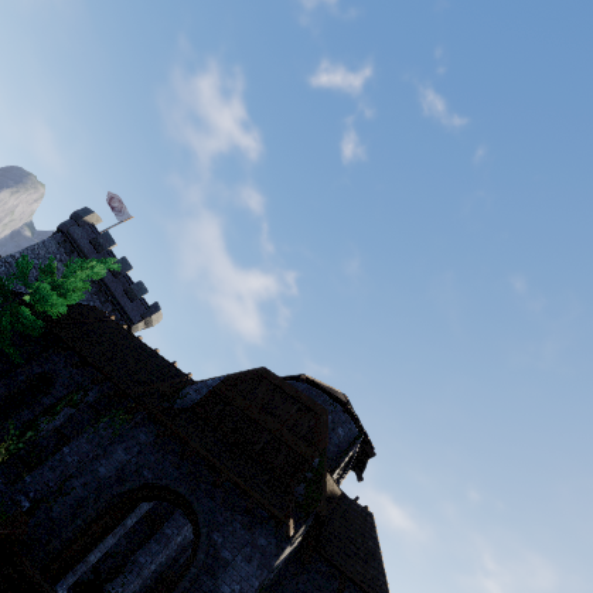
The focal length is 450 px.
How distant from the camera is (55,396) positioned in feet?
61.8

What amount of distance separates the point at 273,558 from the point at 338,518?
515cm

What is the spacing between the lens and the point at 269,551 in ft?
40.3

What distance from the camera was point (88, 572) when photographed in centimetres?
1888

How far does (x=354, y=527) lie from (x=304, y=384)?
6502mm

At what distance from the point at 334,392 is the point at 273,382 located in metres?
5.65

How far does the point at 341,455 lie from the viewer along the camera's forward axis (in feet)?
63.4

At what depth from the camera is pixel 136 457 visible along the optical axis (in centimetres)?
1405

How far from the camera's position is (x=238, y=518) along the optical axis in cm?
1292

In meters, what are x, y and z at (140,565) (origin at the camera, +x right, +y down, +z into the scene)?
(-6.66, 11.55, 19.00)

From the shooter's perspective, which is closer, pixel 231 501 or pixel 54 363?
pixel 231 501

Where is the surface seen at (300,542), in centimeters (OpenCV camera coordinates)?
(15, 853, 1530)

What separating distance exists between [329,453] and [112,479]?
29.1ft

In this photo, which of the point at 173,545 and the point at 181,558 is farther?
the point at 181,558

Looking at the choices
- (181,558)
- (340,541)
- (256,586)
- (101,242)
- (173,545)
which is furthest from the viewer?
(101,242)

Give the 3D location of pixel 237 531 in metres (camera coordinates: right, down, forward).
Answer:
(-1.69, 6.72, 12.66)

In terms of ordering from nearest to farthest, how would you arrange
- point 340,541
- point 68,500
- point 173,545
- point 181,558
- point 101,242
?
point 68,500 → point 340,541 → point 173,545 → point 181,558 → point 101,242

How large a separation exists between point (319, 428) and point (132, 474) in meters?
6.10

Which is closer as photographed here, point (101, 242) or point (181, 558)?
point (181, 558)

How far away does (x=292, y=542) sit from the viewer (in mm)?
12552

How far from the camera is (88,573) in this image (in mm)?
18846

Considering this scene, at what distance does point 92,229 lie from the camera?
132 feet

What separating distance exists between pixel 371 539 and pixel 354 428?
4861 mm
